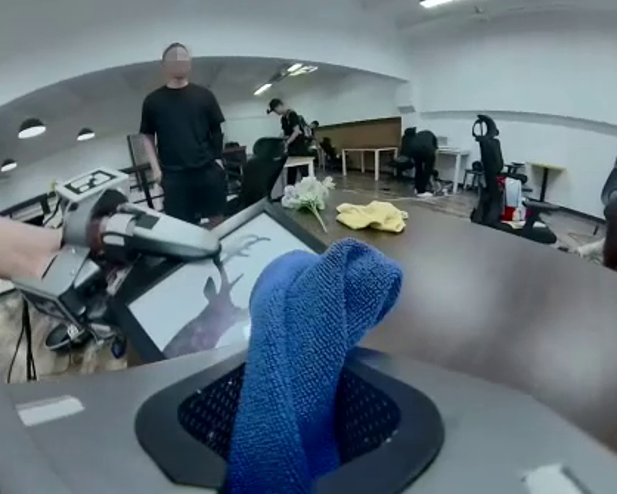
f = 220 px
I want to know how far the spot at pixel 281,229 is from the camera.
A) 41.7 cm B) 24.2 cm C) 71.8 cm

B

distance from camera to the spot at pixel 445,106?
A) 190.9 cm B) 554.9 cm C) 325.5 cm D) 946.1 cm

C

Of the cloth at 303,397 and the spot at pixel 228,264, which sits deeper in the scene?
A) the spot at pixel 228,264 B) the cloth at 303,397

A

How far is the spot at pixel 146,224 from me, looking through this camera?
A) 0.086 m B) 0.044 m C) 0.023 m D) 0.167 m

D

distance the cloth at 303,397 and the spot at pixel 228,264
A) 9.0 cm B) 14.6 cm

B

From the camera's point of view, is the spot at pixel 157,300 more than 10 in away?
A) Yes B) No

B

